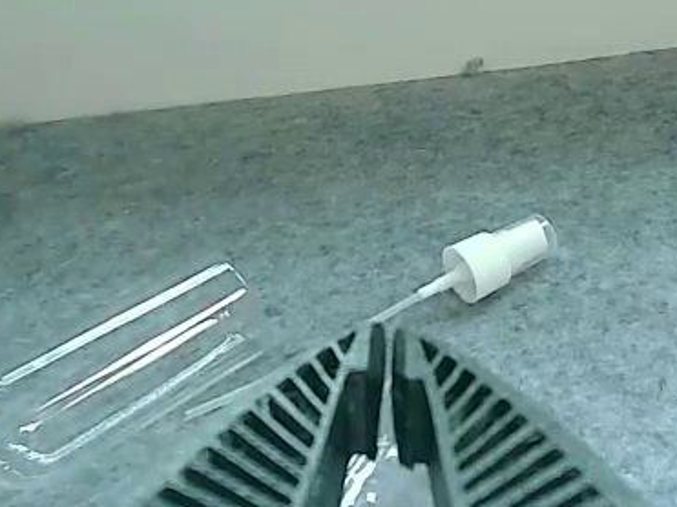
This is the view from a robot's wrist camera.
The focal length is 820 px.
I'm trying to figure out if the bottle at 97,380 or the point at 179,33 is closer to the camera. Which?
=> The bottle at 97,380
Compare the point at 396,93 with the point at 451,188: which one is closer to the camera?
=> The point at 451,188
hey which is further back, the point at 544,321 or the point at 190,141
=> The point at 190,141
